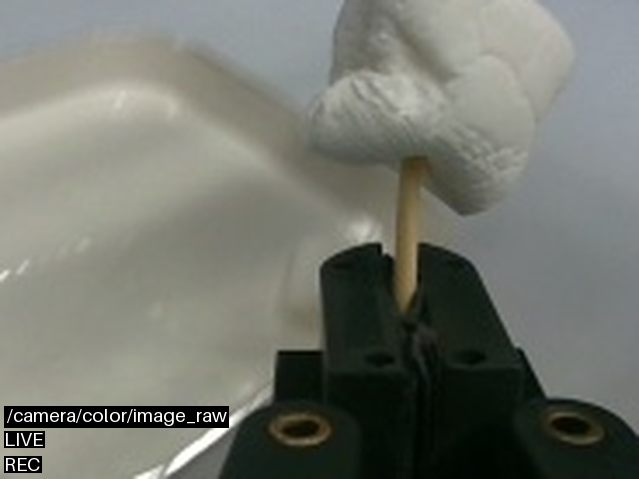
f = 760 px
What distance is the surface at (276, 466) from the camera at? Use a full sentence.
From the viewpoint of this photo, the surface at (276, 466) is 6.7 centimeters away.
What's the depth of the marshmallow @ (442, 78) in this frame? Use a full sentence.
From where the picture was taken, the marshmallow @ (442, 78) is about 10.0 centimeters away.
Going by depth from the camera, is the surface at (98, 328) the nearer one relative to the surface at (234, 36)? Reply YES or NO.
YES
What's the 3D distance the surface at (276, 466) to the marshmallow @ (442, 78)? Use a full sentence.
Going straight from the surface at (276, 466) to the marshmallow @ (442, 78) covers 5.7 centimeters.
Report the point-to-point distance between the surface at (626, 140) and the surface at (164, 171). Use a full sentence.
The actual distance between the surface at (626, 140) and the surface at (164, 171) is close to 19.9 centimeters.
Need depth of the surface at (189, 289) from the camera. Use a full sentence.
Along the camera's viewing axis, the surface at (189, 289) is 20.7 centimeters out.
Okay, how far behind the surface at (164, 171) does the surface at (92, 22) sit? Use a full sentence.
Depth-wise, the surface at (92, 22) exceeds the surface at (164, 171) by 6.8 centimeters.
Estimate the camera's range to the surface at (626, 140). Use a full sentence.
From the lens, the surface at (626, 140) is about 32.4 centimeters away.
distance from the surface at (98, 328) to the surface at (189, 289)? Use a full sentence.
The distance of the surface at (98, 328) from the surface at (189, 289) is about 2.7 centimeters.
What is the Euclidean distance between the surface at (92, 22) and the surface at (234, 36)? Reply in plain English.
Straight-line distance, the surface at (92, 22) to the surface at (234, 36): 5.8 centimeters.
